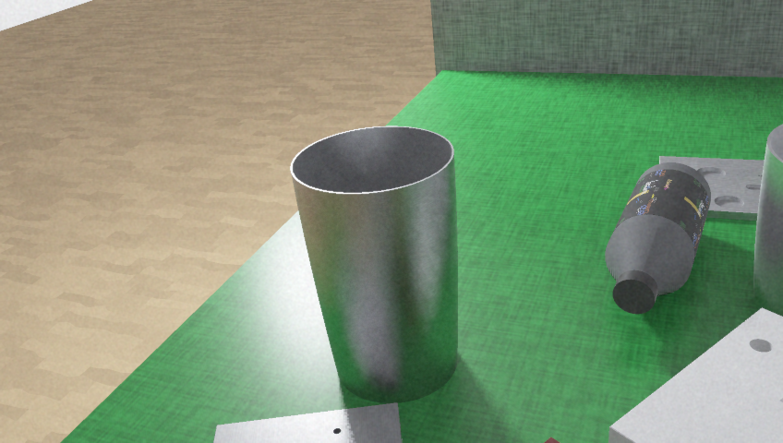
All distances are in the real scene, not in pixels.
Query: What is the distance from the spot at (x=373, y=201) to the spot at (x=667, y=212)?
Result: 0.271 metres
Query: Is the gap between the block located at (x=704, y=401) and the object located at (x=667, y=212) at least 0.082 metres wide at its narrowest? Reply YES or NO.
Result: NO
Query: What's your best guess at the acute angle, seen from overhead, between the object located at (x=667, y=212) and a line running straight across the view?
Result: 63°
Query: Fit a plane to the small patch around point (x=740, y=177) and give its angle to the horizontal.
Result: 0°
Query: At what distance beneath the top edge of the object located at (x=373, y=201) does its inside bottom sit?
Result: 0.164 metres
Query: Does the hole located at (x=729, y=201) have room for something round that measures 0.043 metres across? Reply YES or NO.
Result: NO
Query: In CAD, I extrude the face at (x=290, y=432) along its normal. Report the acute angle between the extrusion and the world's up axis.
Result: 0°
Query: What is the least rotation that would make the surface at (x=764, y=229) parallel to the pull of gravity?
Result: 3°
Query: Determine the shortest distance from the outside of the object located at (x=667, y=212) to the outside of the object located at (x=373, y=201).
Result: 0.117 metres
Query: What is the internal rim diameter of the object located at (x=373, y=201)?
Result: 0.103 metres
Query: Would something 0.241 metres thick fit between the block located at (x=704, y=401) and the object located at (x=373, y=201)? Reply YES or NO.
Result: NO
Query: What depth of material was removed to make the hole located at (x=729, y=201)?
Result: 0.004 metres
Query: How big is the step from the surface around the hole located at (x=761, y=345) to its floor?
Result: 0.008 metres
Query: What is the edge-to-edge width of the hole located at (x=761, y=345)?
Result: 0.014 metres
